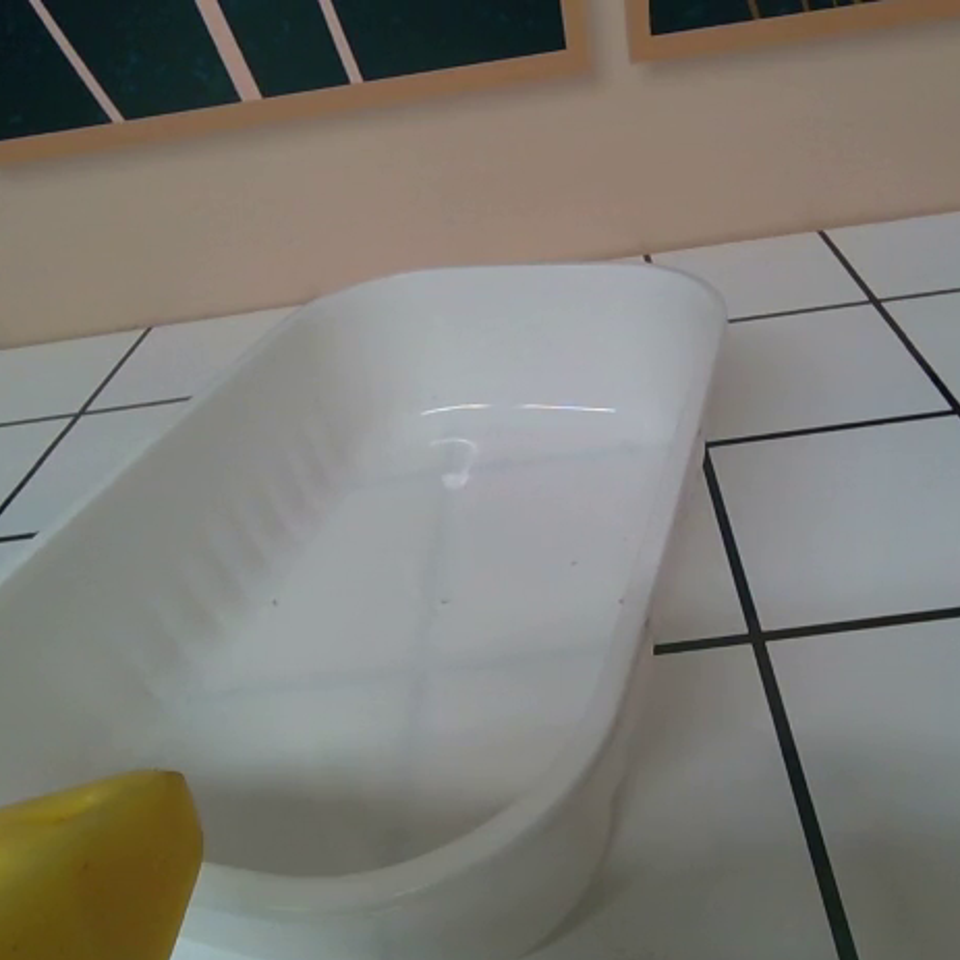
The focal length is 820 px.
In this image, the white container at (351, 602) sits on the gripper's left.
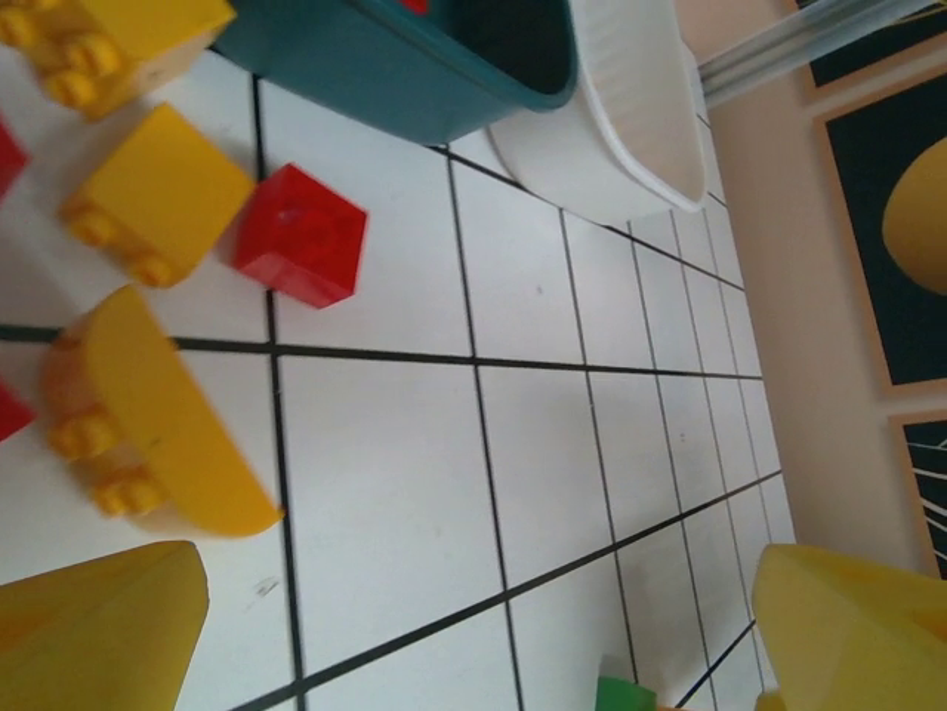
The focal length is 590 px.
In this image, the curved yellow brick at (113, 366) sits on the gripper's left.
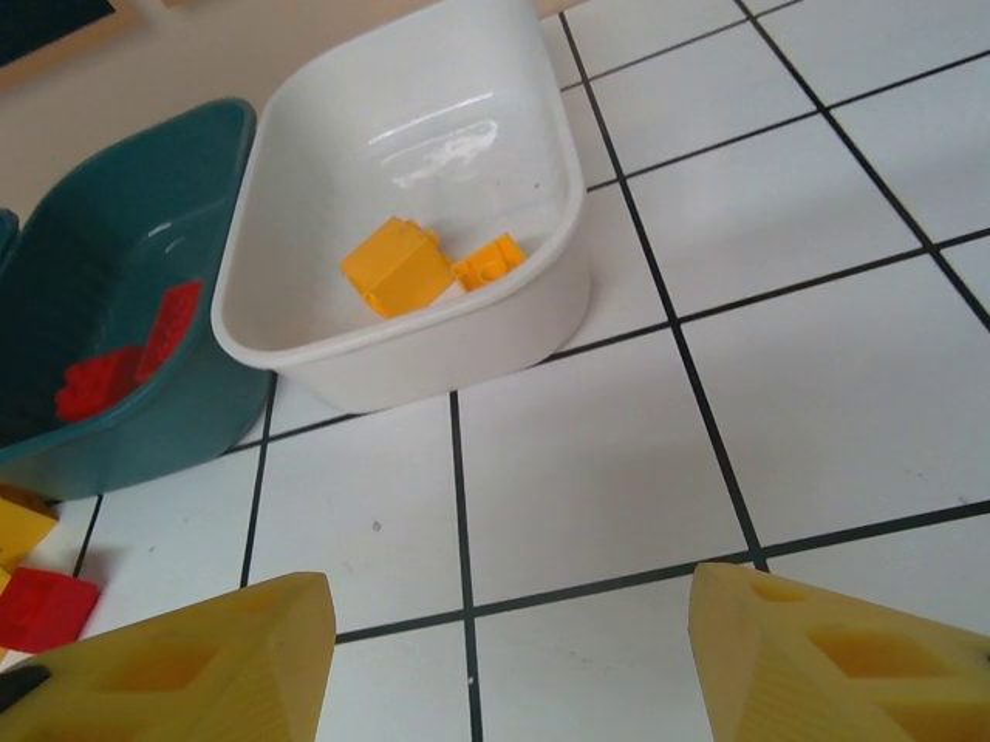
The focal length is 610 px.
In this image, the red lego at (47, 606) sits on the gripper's left.
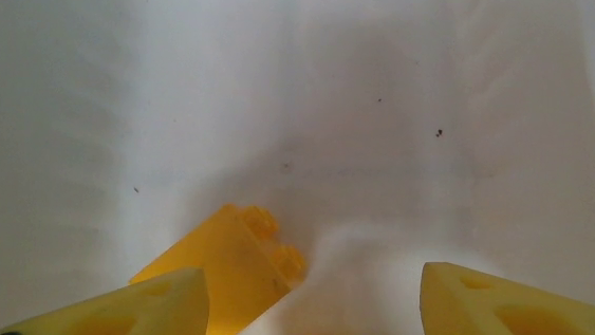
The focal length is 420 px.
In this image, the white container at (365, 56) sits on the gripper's right.
